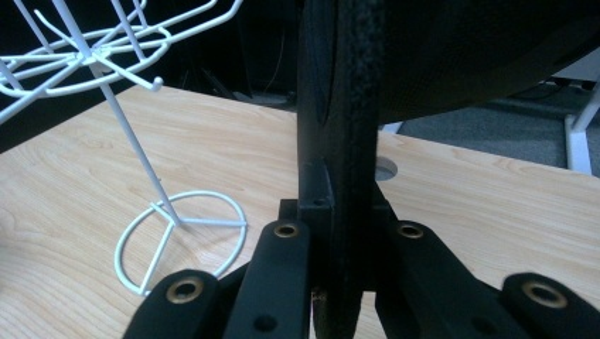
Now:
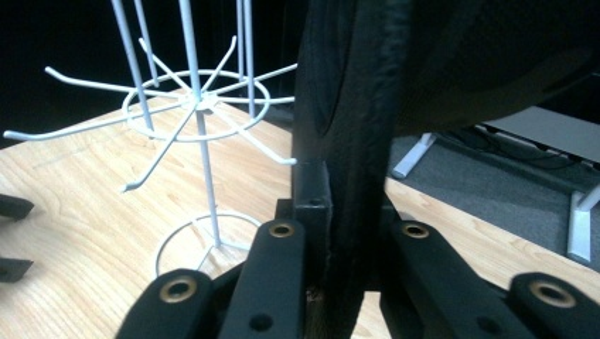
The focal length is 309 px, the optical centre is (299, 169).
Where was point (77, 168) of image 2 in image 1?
[31, 182]
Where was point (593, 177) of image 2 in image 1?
[583, 97]
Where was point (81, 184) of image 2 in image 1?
[36, 196]
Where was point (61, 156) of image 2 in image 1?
[13, 173]
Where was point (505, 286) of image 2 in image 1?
[492, 206]
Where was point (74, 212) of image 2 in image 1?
[30, 225]
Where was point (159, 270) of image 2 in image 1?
[123, 263]
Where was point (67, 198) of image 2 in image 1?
[21, 213]
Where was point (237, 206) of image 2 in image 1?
[201, 185]
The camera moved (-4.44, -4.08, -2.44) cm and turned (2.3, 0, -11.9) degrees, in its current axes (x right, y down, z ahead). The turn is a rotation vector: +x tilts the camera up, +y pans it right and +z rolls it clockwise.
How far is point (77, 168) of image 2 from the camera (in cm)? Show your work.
Match in image 1: (31, 182)
Lens distortion: small
Without the rotation = (31, 182) rotated by (-2.3, 0, 11.9) degrees = (33, 139)
Parallax in x = 33 − 77 = -44 px
Pixels from centre = 33 − 299 = -266 px
Depth = (focal length × move right − pixels from centre × move ahead) / parallax = (309 × (-4.44) − (-266) × (-2.44)) / (-44) = (-1371.96 − 649.04) / (-44) = -2021 / (-44) = 45.9 cm
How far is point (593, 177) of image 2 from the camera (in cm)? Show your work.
Match in image 1: (583, 97)
Lens distortion: small
Without the rotation = (583, 97) rotated by (-2.3, 0, 11.9) degrees = (589, 169)
Parallax in y = 169 − 177 = -8 px, too small to triangulate
Estimated depth ≈ 169.8 cm
